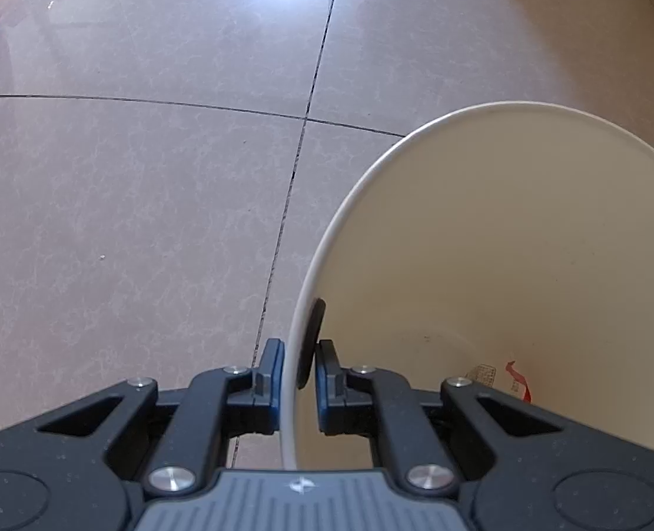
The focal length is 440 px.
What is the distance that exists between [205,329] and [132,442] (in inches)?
11.44

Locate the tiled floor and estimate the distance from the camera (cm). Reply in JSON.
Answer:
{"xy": [130, 204], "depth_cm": 39.4}

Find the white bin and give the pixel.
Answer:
[571, 227]

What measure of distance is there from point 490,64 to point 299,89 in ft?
0.915

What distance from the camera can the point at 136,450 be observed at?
7.9 centimetres

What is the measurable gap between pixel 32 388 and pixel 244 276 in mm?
224

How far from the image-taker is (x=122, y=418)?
78mm

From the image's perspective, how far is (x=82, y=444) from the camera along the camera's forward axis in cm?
6.7

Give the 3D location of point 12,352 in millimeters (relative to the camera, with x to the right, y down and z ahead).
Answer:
(-290, 85, 328)

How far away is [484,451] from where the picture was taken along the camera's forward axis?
0.074 metres

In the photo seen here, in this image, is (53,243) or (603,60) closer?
(53,243)

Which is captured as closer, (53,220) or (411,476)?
(411,476)

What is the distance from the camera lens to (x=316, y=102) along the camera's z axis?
465 mm

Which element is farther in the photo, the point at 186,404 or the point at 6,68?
the point at 6,68

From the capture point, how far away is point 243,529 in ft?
0.179

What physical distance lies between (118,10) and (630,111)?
80.5 centimetres

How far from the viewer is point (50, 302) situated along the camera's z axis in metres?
0.350

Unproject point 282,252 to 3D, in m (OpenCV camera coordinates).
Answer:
(-0.039, -0.012, 0.393)

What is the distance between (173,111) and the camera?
0.440 metres
